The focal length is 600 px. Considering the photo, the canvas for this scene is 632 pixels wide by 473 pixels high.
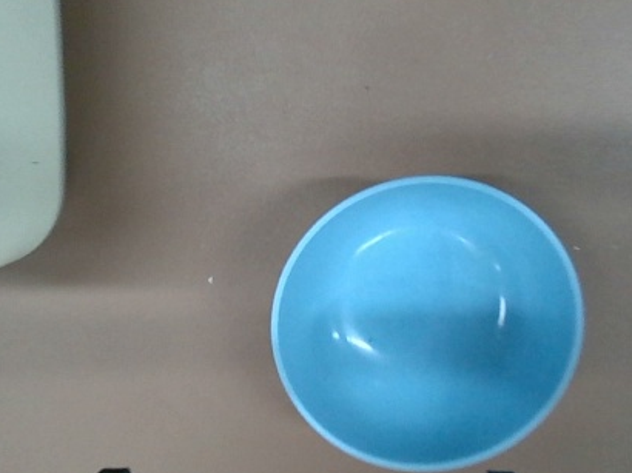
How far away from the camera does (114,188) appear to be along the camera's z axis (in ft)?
0.979

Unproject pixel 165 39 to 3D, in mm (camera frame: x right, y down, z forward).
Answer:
(-69, -90, 285)

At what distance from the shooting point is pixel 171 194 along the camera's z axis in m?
0.297

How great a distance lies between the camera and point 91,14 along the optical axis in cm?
28.5

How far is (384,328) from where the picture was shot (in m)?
0.290

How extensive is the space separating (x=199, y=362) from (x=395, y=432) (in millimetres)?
108

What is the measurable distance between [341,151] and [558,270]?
11.4 cm

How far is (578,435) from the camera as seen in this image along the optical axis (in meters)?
0.309

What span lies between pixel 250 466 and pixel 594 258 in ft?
0.696

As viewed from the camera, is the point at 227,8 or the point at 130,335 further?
the point at 130,335

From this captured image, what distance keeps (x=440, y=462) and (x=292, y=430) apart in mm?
89

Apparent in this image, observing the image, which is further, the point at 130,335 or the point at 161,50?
the point at 130,335

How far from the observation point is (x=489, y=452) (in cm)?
25.7

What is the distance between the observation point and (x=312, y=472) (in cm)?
32.0

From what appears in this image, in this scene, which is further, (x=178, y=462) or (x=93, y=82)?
(x=178, y=462)

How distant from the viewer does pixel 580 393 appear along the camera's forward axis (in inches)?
12.01

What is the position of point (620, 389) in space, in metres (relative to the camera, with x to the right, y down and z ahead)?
(0.161, 0.081, 0.303)

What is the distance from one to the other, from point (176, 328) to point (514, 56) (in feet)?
0.695

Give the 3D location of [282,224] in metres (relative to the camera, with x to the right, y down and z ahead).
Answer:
(-0.016, -0.006, 0.298)

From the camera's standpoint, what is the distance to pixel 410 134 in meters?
0.287

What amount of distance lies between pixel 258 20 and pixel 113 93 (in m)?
0.076
